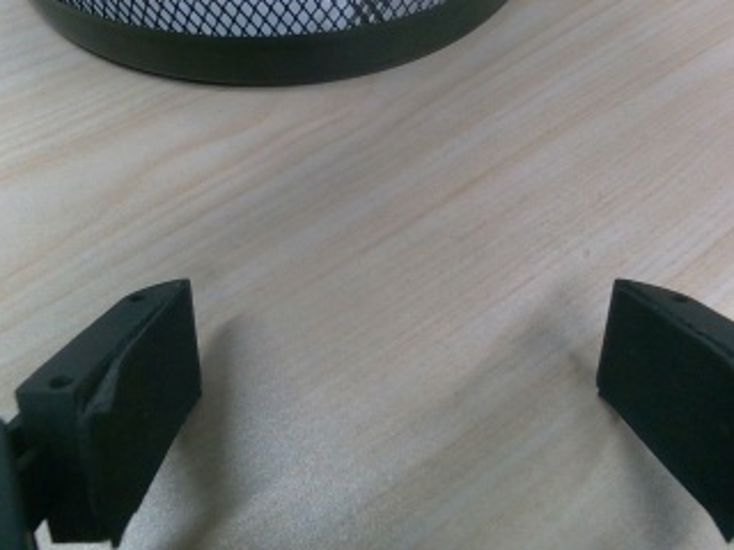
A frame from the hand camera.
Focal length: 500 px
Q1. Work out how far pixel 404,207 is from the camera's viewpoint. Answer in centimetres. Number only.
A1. 12.4

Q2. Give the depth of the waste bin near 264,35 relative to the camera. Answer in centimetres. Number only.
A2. 13.3

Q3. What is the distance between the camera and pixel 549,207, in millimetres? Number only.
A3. 125

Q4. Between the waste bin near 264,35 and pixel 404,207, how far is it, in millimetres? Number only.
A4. 61

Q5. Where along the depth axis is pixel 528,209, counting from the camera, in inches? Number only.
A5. 4.9

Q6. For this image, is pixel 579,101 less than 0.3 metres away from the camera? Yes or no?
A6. Yes

